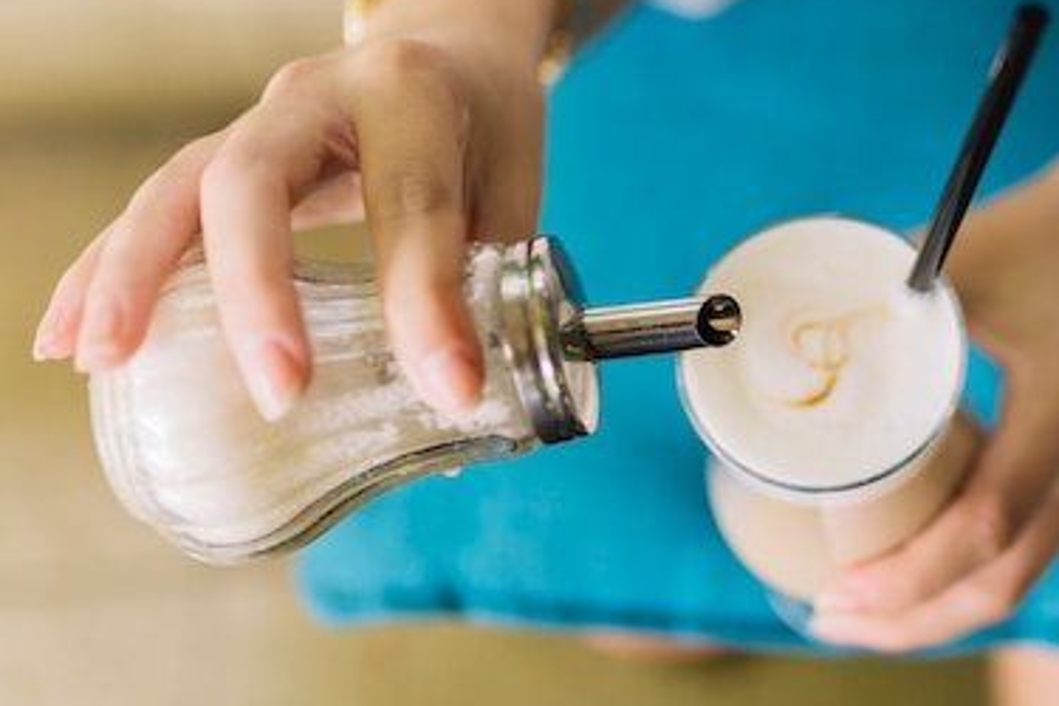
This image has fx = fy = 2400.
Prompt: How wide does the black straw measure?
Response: 0.8 centimetres.

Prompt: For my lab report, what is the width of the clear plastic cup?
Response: 8.1 centimetres.

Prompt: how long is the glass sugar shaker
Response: 16.2 centimetres.

